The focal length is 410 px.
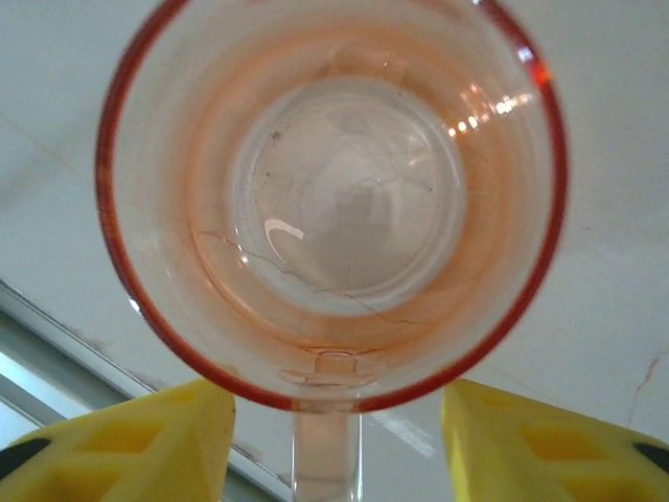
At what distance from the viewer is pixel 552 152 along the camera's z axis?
0.467ft

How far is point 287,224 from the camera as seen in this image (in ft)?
0.495

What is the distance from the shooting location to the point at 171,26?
0.146 m

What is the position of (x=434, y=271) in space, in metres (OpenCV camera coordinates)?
(0.037, 0.007, 0.149)

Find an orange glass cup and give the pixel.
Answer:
[335, 199]

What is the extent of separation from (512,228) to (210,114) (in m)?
0.117

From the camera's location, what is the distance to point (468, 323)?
148mm

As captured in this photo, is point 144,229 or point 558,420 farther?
point 144,229

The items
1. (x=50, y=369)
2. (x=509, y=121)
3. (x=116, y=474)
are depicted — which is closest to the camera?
(x=116, y=474)

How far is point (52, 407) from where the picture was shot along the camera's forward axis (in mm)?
166

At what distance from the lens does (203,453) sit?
0.075 m

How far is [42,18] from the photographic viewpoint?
0.150 m

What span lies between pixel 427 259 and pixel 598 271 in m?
0.061

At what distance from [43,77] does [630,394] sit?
24.6 cm

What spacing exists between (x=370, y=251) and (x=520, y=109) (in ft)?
0.235

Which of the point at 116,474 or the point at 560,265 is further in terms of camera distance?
the point at 560,265

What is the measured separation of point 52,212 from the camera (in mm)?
157

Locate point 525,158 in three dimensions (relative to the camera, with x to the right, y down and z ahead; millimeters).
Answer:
(68, -33, 144)
